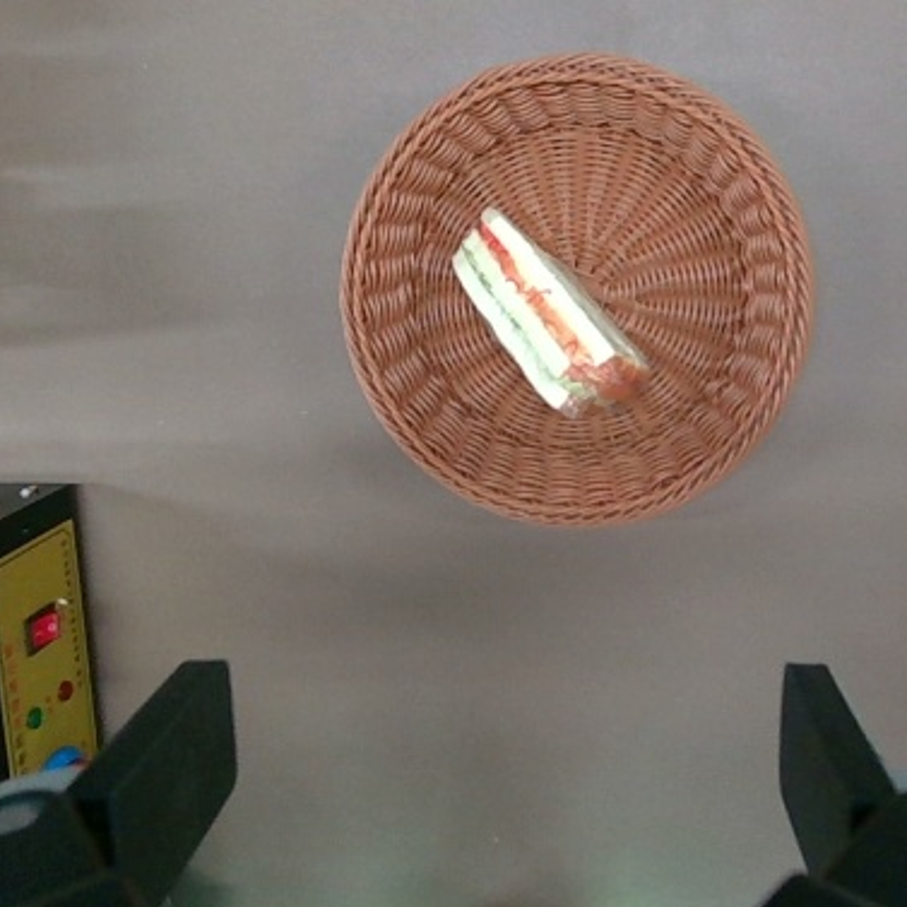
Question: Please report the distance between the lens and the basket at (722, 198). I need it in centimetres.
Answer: 60.0 centimetres.

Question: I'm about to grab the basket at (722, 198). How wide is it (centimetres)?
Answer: 29.0 centimetres.

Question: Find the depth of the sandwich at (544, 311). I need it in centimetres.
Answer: 53.6 centimetres.

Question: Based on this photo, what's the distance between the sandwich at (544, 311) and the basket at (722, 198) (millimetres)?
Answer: 150 millimetres.

